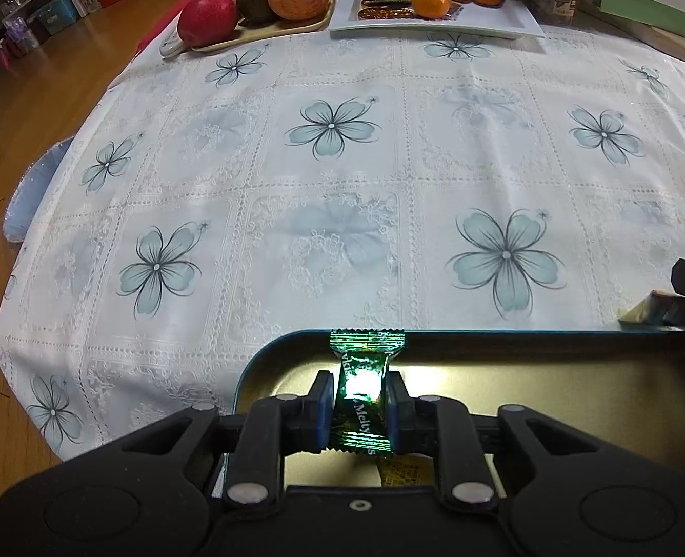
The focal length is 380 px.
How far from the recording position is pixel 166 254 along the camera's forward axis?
0.274 metres

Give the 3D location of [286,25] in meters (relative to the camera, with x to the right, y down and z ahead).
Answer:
(-0.077, -0.331, 0.418)

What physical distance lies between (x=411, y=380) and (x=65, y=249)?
0.338m

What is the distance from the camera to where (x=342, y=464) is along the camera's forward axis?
0.624ft

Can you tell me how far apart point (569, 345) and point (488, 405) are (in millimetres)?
56

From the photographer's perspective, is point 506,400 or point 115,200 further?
point 115,200

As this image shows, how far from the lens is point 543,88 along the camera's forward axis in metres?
0.305

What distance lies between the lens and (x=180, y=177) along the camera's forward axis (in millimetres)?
312

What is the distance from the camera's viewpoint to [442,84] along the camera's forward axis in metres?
0.320

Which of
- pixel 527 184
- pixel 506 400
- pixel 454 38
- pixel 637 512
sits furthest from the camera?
pixel 454 38

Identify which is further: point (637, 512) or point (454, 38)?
point (454, 38)

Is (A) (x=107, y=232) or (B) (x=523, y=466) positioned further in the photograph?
(A) (x=107, y=232)

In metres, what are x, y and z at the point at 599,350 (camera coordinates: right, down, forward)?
(0.147, 0.040, 0.181)

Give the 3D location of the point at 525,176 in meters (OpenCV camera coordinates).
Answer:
(0.138, -0.078, 0.259)

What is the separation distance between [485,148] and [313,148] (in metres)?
0.138

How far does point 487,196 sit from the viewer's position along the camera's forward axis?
0.836 feet

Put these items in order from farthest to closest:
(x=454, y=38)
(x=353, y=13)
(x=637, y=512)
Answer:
(x=353, y=13) > (x=454, y=38) > (x=637, y=512)

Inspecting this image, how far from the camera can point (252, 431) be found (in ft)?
0.276

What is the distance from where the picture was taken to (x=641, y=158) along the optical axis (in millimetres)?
255

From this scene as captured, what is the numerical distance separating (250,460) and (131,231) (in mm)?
289

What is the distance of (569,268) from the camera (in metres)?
0.222

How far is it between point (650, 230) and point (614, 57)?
0.282 m

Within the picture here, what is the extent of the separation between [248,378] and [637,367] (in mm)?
230
